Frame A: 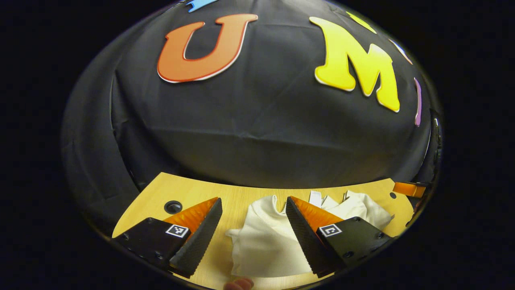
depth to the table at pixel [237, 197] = 31.1 cm
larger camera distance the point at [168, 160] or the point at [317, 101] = the point at [168, 160]
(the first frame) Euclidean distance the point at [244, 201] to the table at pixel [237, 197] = 2.4 cm
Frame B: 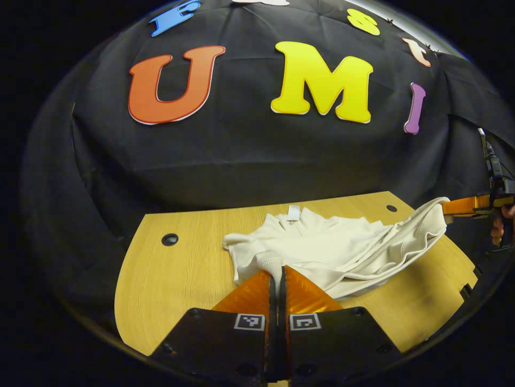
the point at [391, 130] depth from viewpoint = 48.6 cm
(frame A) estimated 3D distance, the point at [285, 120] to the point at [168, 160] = 35.4 cm
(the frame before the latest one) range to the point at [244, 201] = 30.0 cm
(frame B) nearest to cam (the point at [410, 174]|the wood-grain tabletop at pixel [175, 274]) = the wood-grain tabletop at pixel [175, 274]
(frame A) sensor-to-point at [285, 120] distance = 27.0 cm
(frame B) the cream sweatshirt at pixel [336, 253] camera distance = 35.6 cm
